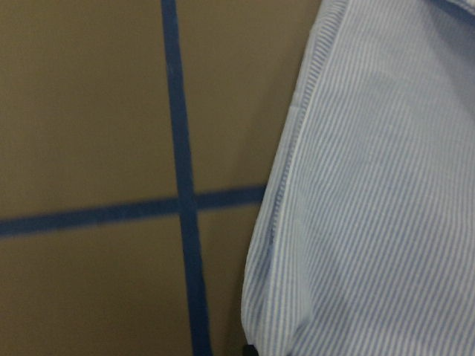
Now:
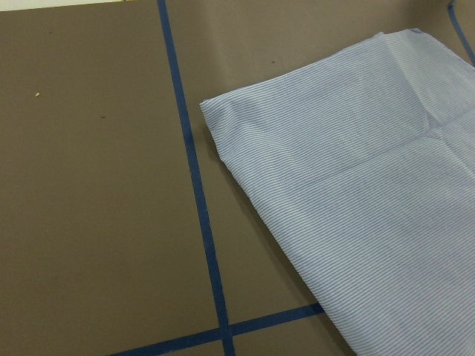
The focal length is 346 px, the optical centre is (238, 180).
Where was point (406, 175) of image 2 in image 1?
out of view
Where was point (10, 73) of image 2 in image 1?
out of view
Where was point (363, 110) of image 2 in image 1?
out of view
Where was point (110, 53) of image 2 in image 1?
out of view
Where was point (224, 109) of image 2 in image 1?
out of view
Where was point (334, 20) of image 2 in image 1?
out of view
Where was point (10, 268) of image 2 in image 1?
out of view
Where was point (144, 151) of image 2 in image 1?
out of view
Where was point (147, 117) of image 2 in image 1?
out of view
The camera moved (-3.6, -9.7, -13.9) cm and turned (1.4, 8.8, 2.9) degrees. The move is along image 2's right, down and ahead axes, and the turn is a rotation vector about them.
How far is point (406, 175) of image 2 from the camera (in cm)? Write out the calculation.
Same point in image 1: out of view, so can't triangulate
Depth ≈ 38.8 cm
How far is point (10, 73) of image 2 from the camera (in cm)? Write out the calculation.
Same point in image 1: out of view, so can't triangulate
Depth ≈ 37.9 cm
